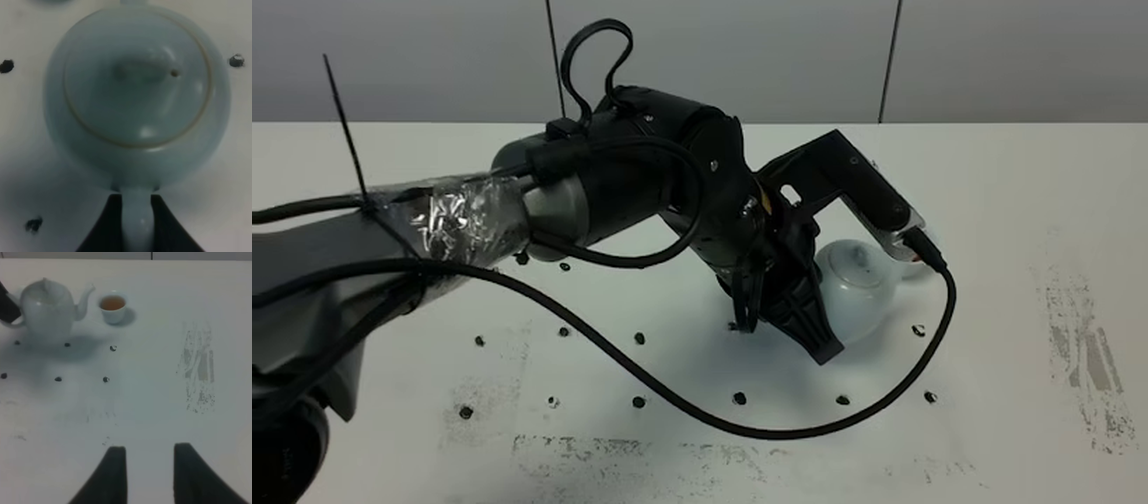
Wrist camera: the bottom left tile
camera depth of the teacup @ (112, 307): 55.6 cm.
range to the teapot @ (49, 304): 42.5 cm.
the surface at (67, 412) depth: 44.9 cm.
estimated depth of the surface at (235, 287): 61.4 cm.
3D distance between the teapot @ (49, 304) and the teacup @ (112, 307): 15.5 cm.
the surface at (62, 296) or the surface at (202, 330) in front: The surface at (62, 296).
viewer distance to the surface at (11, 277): 69.1 cm.
